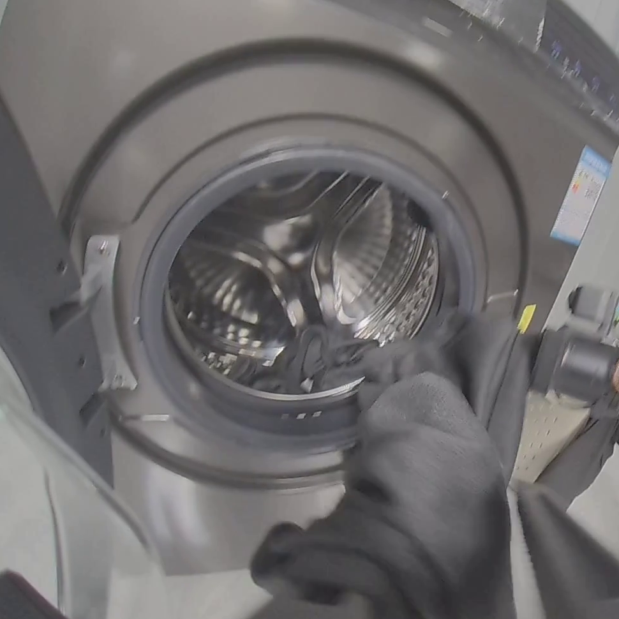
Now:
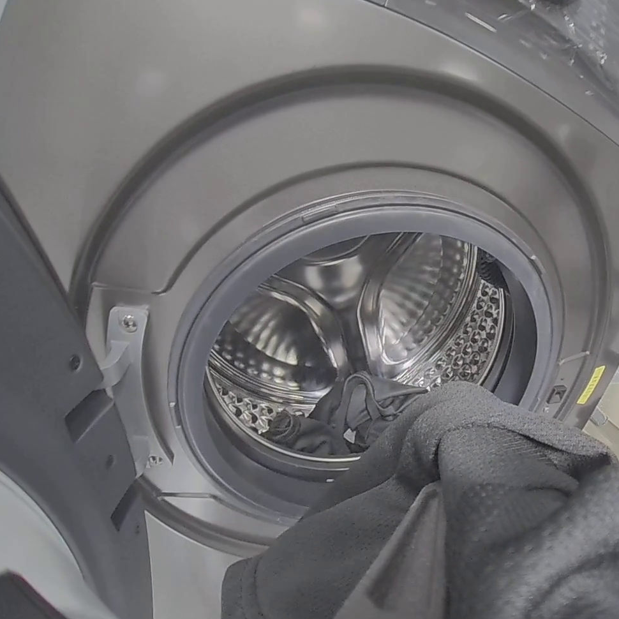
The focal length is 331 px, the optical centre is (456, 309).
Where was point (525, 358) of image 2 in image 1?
[455, 295]
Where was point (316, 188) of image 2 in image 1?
[254, 136]
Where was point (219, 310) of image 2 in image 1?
[174, 236]
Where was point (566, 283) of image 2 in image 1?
[484, 223]
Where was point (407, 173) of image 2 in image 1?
[328, 123]
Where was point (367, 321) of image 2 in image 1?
[323, 280]
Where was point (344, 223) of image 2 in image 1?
[276, 163]
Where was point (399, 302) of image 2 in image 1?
[358, 265]
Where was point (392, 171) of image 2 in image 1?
[316, 121]
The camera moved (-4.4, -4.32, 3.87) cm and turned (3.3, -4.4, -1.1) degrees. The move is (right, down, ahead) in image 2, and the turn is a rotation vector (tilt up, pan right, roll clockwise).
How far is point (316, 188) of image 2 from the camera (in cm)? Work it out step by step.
Match in image 1: (254, 136)
Lens distortion: too large to triangulate
Depth ≈ 16.6 cm
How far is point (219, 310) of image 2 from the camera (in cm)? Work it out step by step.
Match in image 1: (174, 236)
Lens distortion: too large to triangulate
Depth ≈ 16.2 cm
